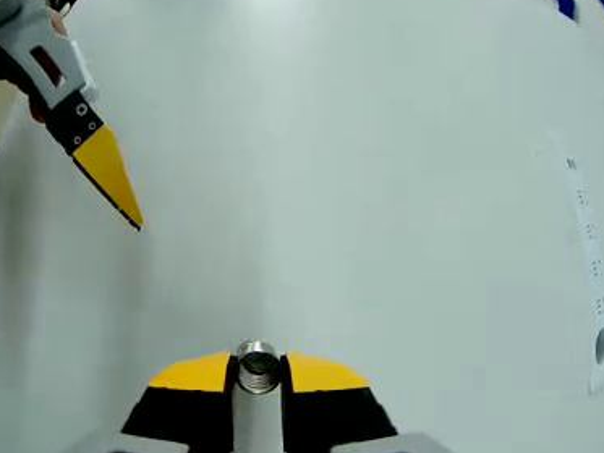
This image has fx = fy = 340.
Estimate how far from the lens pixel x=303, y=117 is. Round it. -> Pixel x=303, y=117 is at a depth of 25cm.
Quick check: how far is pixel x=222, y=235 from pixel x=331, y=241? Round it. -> Taking depth into account, pixel x=222, y=235 and pixel x=331, y=241 are 7cm apart.
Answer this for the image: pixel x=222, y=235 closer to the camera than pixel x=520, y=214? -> Yep
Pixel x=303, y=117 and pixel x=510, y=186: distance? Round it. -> The Euclidean distance from pixel x=303, y=117 to pixel x=510, y=186 measures 20cm.
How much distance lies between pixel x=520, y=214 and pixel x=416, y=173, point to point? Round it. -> distance from pixel x=520, y=214 to pixel x=416, y=173 is roughly 11cm
